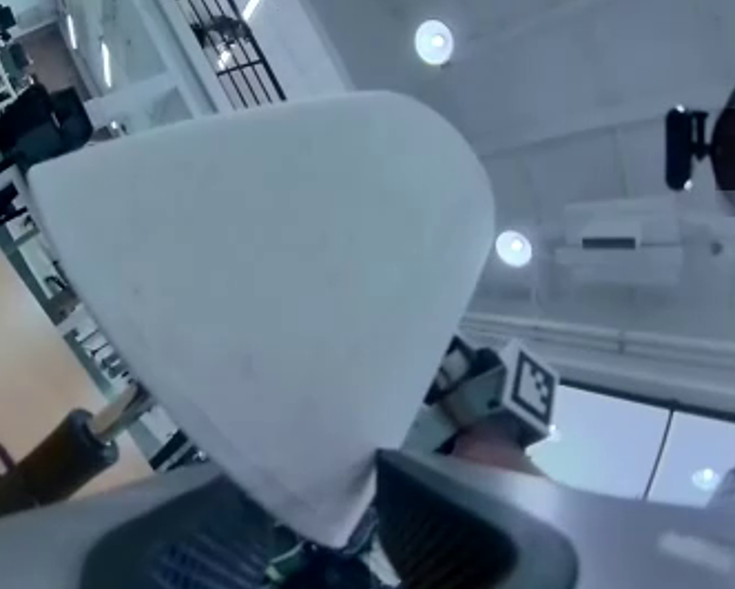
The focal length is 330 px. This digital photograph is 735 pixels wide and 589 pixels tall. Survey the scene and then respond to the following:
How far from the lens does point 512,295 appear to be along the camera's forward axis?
5.24 meters

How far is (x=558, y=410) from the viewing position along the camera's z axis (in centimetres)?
381.1

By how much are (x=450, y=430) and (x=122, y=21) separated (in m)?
4.92

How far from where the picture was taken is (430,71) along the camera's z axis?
4.16 metres

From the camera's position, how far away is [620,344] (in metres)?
3.49

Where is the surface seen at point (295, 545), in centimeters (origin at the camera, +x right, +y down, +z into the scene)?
(-20.6, 81.6, 90.8)

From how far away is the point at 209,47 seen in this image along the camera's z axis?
3182 millimetres

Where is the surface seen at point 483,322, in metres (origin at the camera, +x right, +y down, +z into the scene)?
(1.722, 0.406, 4.904)

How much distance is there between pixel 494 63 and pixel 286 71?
3470 millimetres

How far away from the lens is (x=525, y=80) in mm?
3642

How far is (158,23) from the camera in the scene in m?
2.41

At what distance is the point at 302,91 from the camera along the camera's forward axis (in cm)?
518.9

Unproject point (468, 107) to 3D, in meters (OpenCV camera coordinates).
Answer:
(1.438, -2.544, 4.232)

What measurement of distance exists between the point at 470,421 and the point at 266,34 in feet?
21.97

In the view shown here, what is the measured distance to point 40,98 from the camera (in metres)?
0.97

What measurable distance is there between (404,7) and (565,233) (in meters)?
3.67

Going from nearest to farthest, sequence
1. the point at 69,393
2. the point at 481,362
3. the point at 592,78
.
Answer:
the point at 481,362 < the point at 69,393 < the point at 592,78

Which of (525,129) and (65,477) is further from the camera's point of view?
(525,129)

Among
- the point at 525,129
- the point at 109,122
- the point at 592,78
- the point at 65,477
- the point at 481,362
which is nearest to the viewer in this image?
the point at 65,477

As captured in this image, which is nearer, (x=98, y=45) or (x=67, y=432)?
(x=67, y=432)

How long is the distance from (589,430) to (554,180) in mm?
3105

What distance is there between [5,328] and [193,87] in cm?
353.5

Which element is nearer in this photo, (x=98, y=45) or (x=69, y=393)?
(x=69, y=393)
